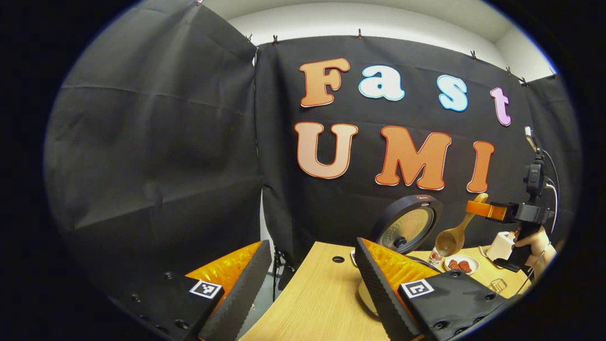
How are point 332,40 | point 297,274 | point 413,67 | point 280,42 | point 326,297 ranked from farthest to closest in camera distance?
1. point 280,42
2. point 332,40
3. point 413,67
4. point 297,274
5. point 326,297

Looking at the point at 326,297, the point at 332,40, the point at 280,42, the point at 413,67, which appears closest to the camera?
the point at 326,297

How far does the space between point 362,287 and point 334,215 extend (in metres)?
0.537

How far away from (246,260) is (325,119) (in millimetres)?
850

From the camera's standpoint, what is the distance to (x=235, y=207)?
82.1 cm

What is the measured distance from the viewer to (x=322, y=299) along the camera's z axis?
45.0cm

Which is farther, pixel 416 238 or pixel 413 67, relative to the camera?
pixel 413 67

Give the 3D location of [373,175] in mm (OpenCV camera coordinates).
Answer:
(334, 26, 812)

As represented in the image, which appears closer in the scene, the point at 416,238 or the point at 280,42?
the point at 416,238

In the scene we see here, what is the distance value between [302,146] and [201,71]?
2.169ft

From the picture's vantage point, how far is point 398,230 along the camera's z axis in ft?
1.405

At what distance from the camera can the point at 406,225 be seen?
0.427m

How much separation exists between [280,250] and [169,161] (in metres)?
0.951

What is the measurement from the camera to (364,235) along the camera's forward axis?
0.873m

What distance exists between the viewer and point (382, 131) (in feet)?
2.505

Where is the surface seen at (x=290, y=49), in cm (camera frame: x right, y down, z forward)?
(-8.5, -84.9, 87.6)

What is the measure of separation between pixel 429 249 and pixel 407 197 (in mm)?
695

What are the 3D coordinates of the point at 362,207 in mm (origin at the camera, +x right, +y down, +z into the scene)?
(300, 213, 861)

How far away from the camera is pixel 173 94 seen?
45.8 cm

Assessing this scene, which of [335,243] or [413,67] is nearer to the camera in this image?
[413,67]

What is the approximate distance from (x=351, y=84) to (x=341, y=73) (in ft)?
0.316

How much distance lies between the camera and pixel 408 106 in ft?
2.340

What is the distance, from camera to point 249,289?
0.088 meters
